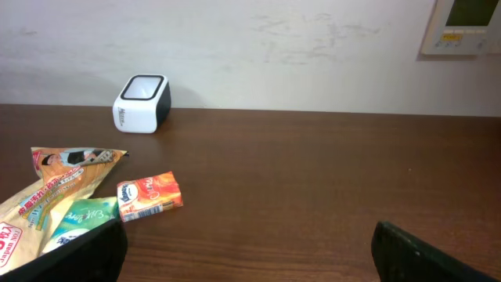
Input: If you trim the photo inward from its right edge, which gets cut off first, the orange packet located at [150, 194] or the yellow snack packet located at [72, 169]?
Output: The orange packet.
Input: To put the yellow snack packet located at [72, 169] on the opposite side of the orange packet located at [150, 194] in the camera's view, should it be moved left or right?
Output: Right.
